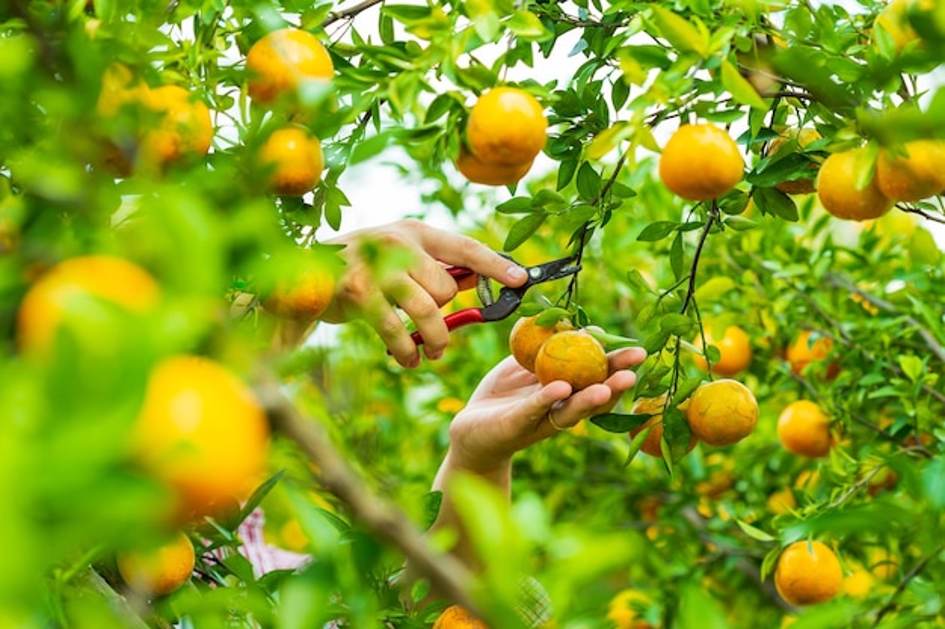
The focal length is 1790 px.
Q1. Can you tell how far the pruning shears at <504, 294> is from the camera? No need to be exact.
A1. The camera sees the pruning shears at <504, 294> at a depth of 5 feet.

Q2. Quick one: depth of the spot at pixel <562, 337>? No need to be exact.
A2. By my estimate, the spot at pixel <562, 337> is 5 feet from the camera.

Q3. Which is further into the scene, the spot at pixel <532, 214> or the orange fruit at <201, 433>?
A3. Comparing the spot at pixel <532, 214> with the orange fruit at <201, 433>, the object at greater depth is the spot at pixel <532, 214>.

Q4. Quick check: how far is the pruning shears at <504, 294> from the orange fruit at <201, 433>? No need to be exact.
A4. The distance from the pruning shears at <504, 294> to the orange fruit at <201, 433> is 3 feet.

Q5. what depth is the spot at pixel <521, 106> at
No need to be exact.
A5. The distance between the camera and the spot at pixel <521, 106> comes out to 4 feet.

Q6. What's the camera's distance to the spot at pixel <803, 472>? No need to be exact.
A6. The estimated depth of the spot at pixel <803, 472> from the camera is 7 feet.

